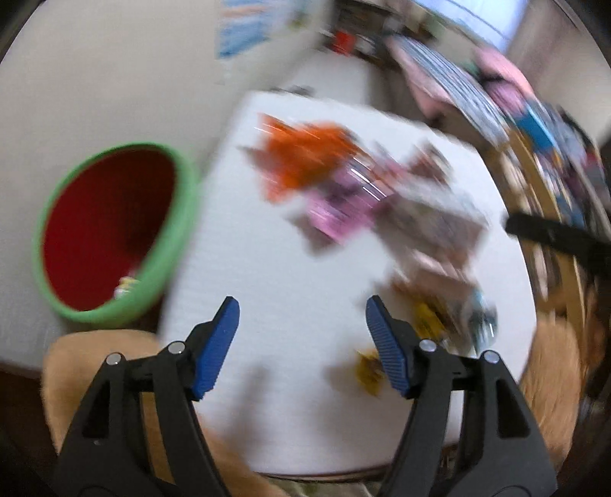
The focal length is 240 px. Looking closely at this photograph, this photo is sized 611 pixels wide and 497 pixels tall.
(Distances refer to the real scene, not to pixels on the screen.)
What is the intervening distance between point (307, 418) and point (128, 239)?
401 mm

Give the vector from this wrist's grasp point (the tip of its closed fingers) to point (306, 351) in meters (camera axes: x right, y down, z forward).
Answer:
(0.002, 0.059, 0.053)

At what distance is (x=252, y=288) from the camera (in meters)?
0.203

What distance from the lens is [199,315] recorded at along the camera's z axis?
0.182 meters

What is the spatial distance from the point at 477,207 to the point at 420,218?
0.222ft

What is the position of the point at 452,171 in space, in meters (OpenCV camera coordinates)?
(0.270, -0.127, 0.355)

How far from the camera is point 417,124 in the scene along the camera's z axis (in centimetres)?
40.9

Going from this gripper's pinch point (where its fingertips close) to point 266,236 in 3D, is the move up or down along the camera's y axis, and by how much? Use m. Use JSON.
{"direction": "up", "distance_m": 0.039}

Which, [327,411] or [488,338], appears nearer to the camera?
[327,411]

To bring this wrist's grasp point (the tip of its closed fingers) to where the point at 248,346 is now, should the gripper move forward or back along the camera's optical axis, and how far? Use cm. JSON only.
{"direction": "forward", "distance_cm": 4.7}

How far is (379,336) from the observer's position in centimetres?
9.1

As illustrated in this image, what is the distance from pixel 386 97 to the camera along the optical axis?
4.512 ft

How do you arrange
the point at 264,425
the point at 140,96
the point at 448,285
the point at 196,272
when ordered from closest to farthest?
1. the point at 264,425
2. the point at 448,285
3. the point at 196,272
4. the point at 140,96

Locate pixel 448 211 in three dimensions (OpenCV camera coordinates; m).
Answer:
(0.147, -0.029, 0.208)

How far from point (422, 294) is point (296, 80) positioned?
5.328 feet

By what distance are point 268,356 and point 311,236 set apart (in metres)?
0.124

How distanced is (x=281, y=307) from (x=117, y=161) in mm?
309

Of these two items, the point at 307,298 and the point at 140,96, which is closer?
the point at 307,298

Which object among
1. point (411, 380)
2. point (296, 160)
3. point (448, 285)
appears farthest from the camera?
point (296, 160)

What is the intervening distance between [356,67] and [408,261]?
7.421 ft

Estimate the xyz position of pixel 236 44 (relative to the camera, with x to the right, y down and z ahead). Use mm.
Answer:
(-252, -729, 621)

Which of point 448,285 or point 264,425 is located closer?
point 264,425

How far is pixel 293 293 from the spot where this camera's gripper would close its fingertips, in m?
0.079

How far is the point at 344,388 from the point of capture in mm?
172

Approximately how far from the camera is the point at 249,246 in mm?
222

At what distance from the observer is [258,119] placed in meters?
0.324

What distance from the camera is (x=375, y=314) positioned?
98mm
